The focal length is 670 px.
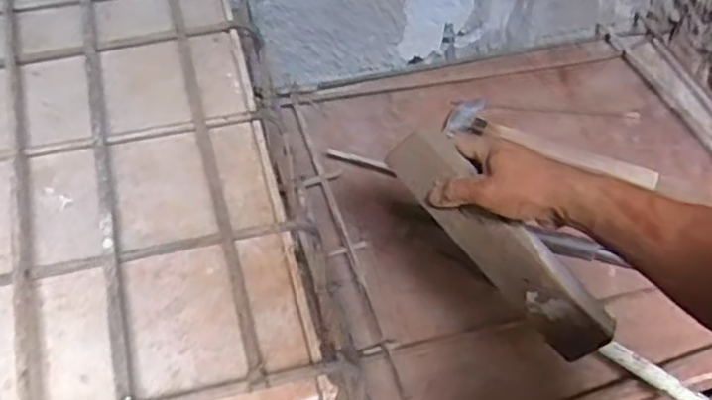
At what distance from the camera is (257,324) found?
1.769 ft

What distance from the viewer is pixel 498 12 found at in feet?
3.700

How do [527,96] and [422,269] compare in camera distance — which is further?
[527,96]

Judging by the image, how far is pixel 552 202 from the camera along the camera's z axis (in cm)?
57.9

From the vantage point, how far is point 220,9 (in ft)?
2.578

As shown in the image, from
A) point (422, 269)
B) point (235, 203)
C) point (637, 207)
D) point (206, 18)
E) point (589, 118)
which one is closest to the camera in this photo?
point (637, 207)

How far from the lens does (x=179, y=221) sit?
1.971ft

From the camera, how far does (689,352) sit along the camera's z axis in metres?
0.813

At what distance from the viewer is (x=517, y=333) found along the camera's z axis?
83.0cm

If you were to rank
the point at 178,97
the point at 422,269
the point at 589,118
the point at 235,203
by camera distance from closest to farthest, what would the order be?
the point at 235,203 → the point at 178,97 → the point at 422,269 → the point at 589,118

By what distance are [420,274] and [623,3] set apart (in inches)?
25.13

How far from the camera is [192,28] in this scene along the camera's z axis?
772mm

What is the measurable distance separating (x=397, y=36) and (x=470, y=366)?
54.9cm

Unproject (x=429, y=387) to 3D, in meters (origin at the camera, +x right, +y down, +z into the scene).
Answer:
(0.087, 0.222, 0.788)

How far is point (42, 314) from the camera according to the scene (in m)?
0.545

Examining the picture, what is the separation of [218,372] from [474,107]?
679mm

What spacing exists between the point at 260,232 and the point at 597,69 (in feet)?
2.538

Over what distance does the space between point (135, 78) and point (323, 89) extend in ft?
1.335

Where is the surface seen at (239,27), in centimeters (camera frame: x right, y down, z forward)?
(-13.4, -19.9, 76.6)

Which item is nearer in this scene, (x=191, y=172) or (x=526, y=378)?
(x=191, y=172)

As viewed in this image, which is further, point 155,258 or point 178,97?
point 178,97

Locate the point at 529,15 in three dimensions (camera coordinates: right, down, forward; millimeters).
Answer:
(297, -318, 1145)

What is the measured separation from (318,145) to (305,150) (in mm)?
27
